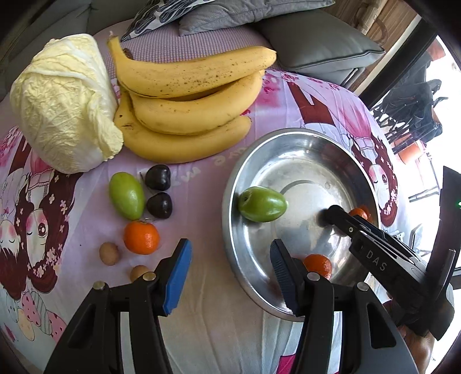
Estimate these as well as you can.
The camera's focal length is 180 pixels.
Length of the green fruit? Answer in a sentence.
I'd say 2.0 inches.
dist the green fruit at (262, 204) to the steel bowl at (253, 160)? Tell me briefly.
Roughly 2.1 inches in a straight line.
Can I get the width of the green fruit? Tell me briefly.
roughly 1.4 inches
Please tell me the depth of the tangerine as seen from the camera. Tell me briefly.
Estimated at 5.8 inches.
